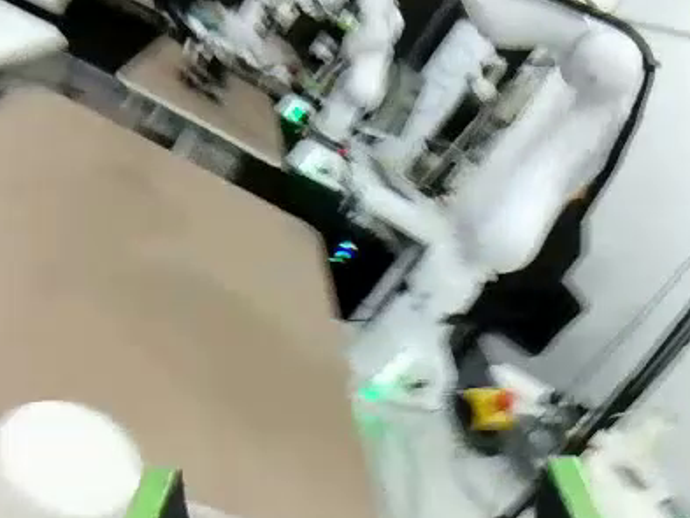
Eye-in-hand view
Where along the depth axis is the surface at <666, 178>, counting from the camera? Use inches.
roughly 129.7 in
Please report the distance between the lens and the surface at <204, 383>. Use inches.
roughly 23.0 in
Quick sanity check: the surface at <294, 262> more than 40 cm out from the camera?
yes
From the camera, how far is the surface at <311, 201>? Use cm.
roughly 222.4 cm
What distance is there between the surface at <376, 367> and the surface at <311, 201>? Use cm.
roughly 121.1 cm
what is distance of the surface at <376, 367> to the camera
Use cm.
roughly 109.2 cm
